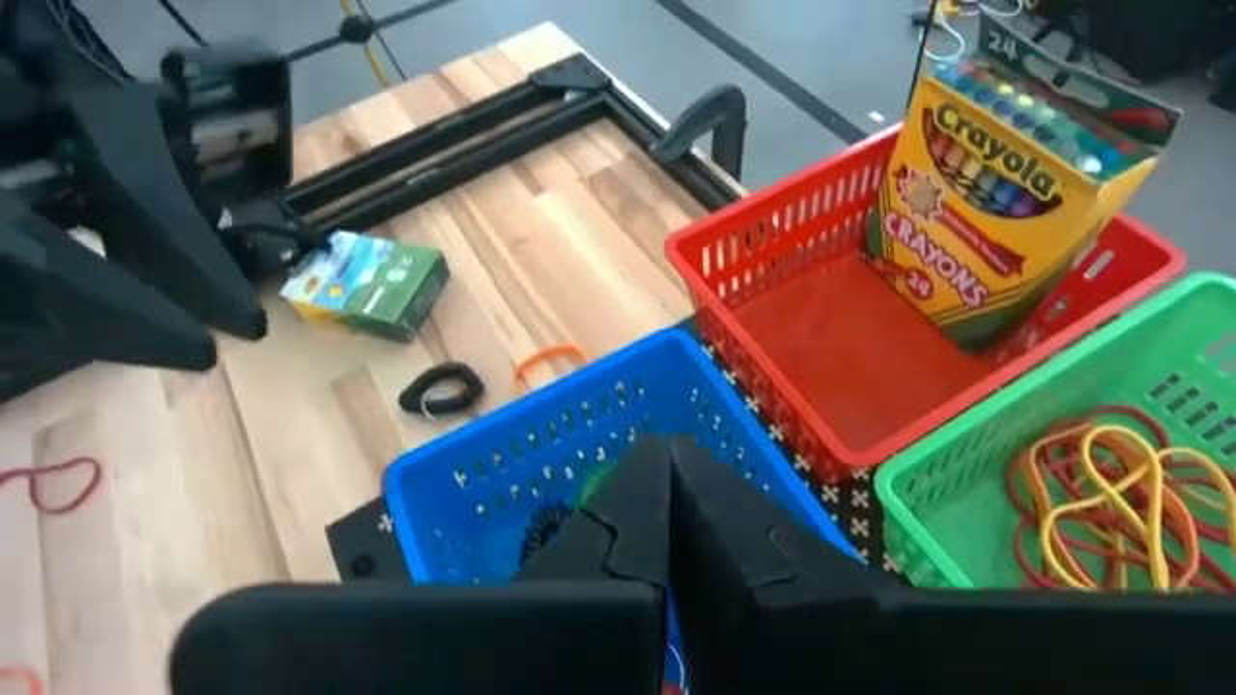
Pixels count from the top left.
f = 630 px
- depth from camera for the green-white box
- About 46.6 centimeters
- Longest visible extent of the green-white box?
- About 11.2 centimeters
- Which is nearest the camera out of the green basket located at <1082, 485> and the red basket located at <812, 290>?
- The green basket
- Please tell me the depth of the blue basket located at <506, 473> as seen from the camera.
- About 22.5 centimeters
